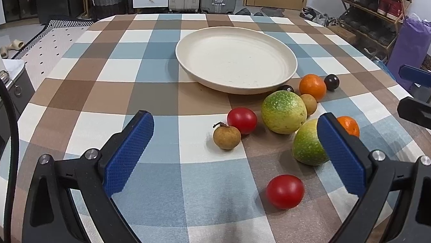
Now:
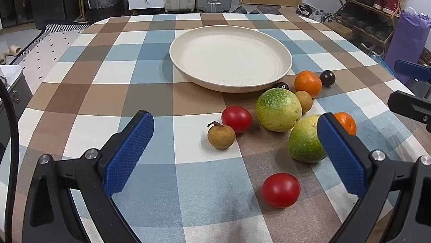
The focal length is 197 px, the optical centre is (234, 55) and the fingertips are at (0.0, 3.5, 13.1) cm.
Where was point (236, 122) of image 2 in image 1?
[242, 123]
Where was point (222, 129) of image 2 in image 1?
[228, 130]
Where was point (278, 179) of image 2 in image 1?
[283, 181]
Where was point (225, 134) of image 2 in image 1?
[232, 135]
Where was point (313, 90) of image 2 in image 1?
[317, 94]
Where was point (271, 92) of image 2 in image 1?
[277, 94]
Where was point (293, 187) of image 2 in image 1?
[297, 188]
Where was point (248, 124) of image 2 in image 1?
[253, 125]
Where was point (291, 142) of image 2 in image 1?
[296, 145]
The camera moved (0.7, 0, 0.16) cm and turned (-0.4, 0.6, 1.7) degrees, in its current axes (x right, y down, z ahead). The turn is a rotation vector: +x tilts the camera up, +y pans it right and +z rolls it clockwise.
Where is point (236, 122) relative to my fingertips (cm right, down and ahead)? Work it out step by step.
Same point in image 1: (242, 123)
Lens distortion: small
With the camera's turn undone = (242, 123) rotated by (0.4, -0.6, -1.7) degrees = (242, 121)
Shift in x = 242 - 236 = 6 px, too small to triangulate
Depth ≈ 21.3 cm
Right of the camera ≈ 0.2 cm
Down from the camera ≈ 7.5 cm
Offset = (right, down, depth) - fingertips = (0.2, 7.5, 21.3) - (0.0, 3.5, 13.1) = (0.2, 4.0, 8.2) cm
Between the fingers? no
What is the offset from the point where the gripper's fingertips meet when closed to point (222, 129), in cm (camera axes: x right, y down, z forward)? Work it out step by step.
Same point in image 1: (228, 130)
Lens distortion: small
With the camera's turn undone = (228, 130) rotated by (0.4, -0.6, -1.7) degrees = (228, 129)
Shift in x = 228 - 222 = 6 px, too small to triangulate
Depth ≈ 19.7 cm
Right of the camera ≈ -1.4 cm
Down from the camera ≈ 7.8 cm
Offset = (right, down, depth) - fingertips = (-1.4, 7.8, 19.7) - (0.0, 3.5, 13.1) = (-1.4, 4.3, 6.6) cm
Between the fingers? no
